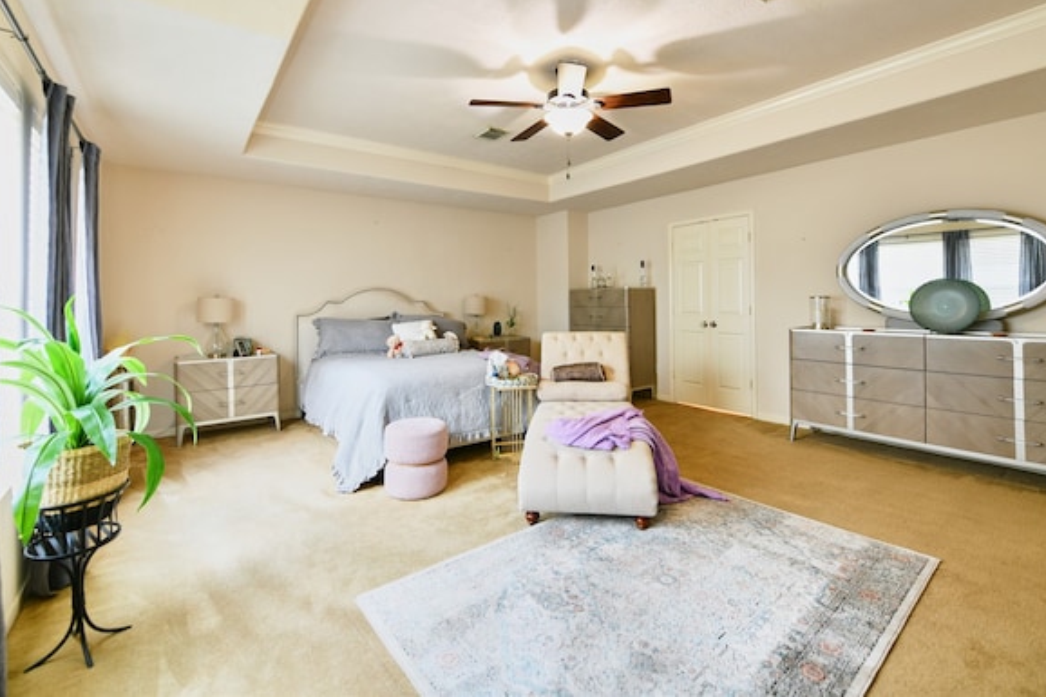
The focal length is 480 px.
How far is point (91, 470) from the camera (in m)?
1.68
